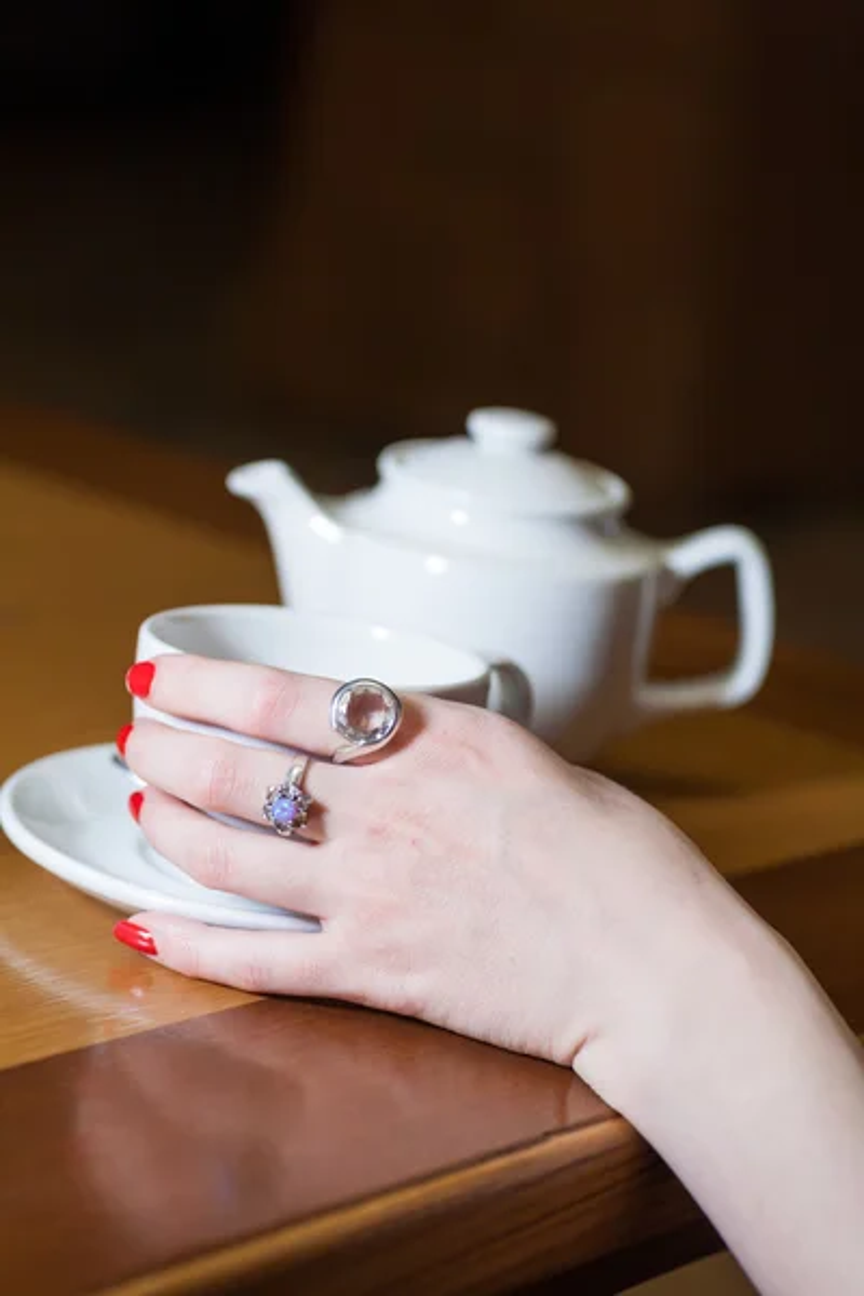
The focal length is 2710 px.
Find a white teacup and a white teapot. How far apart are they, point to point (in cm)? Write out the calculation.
White teacup: at (318, 659), depth ≈ 81.1 cm
White teapot: at (513, 569), depth ≈ 85.4 cm
Gap across the image ≈ 6.6 cm
Depth gap = 85.4 - 81.1 = 4.3 cm
Distance = √(gap across the image² + depth gap²) = √(6.6² + 4.3²) = 7.9 cm
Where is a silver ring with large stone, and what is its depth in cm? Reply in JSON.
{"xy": [363, 718], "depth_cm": 70.3}
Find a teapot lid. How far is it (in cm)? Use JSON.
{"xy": [506, 467], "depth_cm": 89.0}
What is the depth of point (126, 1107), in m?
0.64
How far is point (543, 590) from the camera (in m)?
0.85
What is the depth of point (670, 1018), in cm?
67.4
